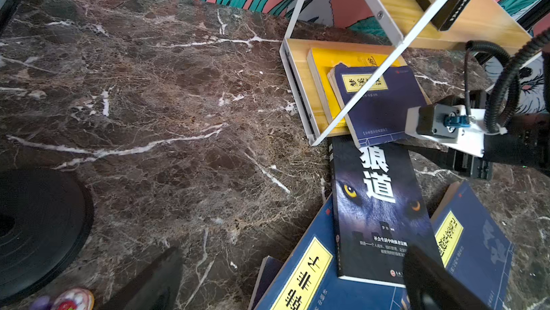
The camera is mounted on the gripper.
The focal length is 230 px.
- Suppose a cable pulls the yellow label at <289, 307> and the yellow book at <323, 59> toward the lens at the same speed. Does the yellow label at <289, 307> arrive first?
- Yes.
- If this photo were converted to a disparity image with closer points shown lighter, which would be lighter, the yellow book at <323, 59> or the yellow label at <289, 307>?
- The yellow label.
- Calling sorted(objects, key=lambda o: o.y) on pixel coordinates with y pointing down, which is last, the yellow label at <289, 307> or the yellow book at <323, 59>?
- The yellow label.
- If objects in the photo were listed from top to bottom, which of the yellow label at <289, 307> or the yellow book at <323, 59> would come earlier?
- The yellow book.
